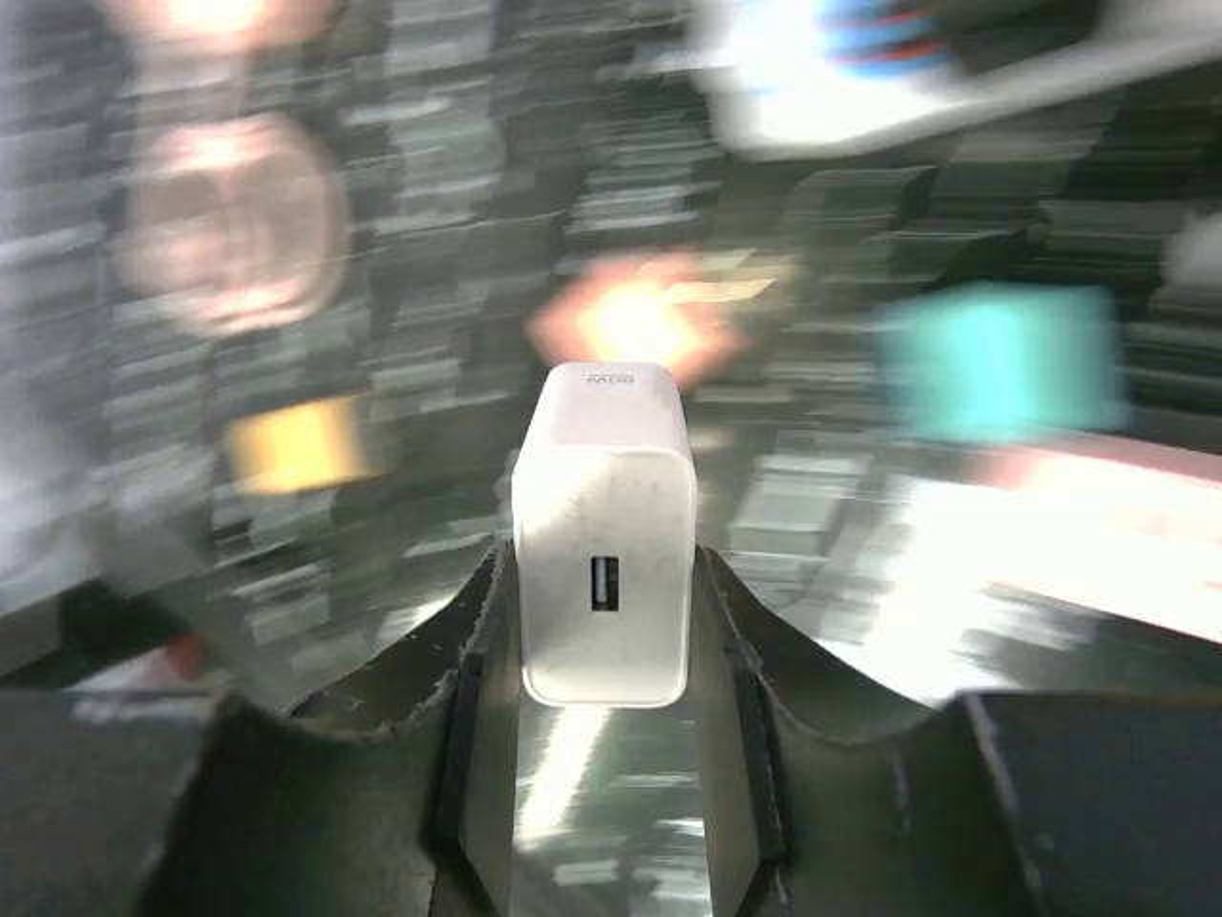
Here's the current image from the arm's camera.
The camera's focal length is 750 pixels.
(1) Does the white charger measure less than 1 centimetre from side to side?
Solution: no
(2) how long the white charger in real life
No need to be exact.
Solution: 7 centimetres
